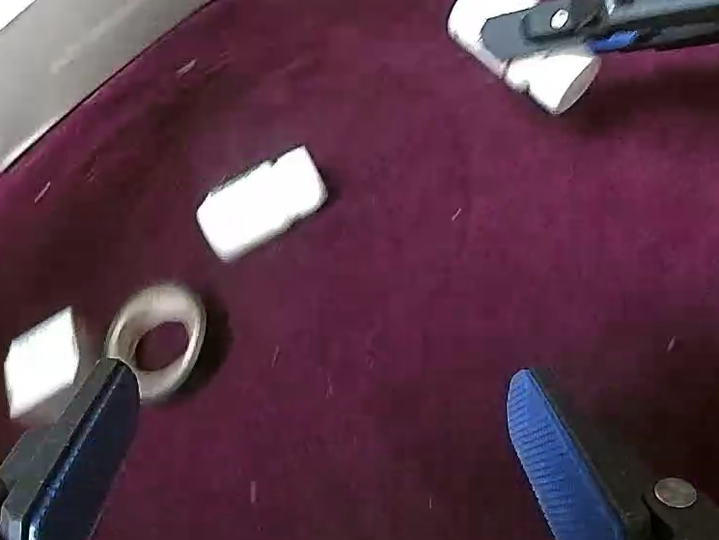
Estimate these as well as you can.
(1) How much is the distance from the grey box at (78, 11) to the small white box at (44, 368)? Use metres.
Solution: About 0.27 m.
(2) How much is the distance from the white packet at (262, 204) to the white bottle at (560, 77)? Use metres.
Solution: About 0.15 m.
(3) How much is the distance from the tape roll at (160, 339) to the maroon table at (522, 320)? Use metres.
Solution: About 0.18 m.
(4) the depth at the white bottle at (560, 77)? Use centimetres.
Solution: About 22 cm.
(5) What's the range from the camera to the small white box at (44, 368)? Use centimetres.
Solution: About 27 cm.
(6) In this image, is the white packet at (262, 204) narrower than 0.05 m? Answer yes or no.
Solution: Yes.
